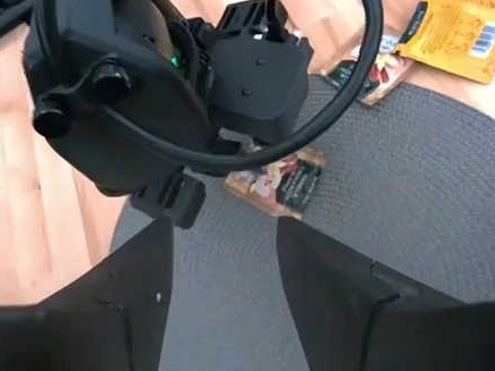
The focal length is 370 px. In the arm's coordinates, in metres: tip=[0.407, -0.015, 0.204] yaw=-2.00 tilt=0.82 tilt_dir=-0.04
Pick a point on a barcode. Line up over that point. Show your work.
Barcode: at (488, 35)
Going straight down, the gripper lands at: (310, 283)
Offset right in the picture ≈ 0.160 m
Offset up in the picture ≈ 0.182 m
Picture right, in the arm's axes = (cos(yaw), sin(yaw)) = (cos(-2.00), sin(-2.00)) = (-0.416, -0.909)
Picture up, in the arm's axes = (-sin(yaw), cos(yaw)) = (0.909, -0.416)
Move = offset right × picture right + offset up × picture up = 0.160 × (-0.416, -0.909) + 0.182 × (0.909, -0.416) = (0.099, -0.221) m
Goal = tip + move = (0.407, -0.015) + (0.099, -0.221) = (0.506, -0.236) m
Length of the move = √(0.099² + (-0.221)²) = 0.242 m
Already lined up (within 0.02 m)? 0.242 ≥ 0.02, so no
